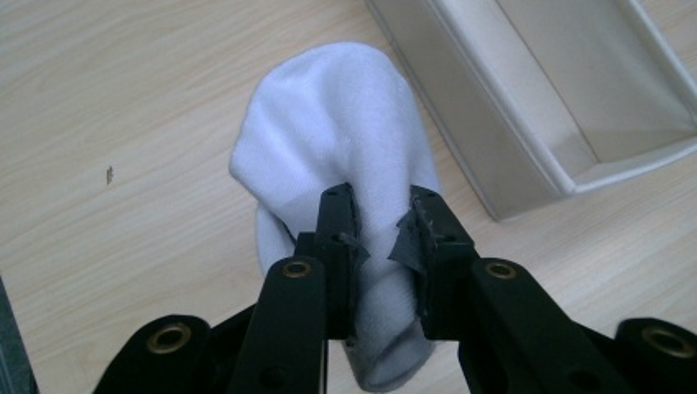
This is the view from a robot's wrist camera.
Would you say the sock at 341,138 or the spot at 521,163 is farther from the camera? The spot at 521,163 is the more distant one.
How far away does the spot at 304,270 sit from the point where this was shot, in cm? The depth is 7.4 centimetres.
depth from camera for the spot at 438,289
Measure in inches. 3.2 inches.
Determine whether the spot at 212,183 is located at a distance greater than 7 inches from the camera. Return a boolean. true
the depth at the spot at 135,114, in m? It's about 0.316 metres away.
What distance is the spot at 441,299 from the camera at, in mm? I'd estimate 81 millimetres.
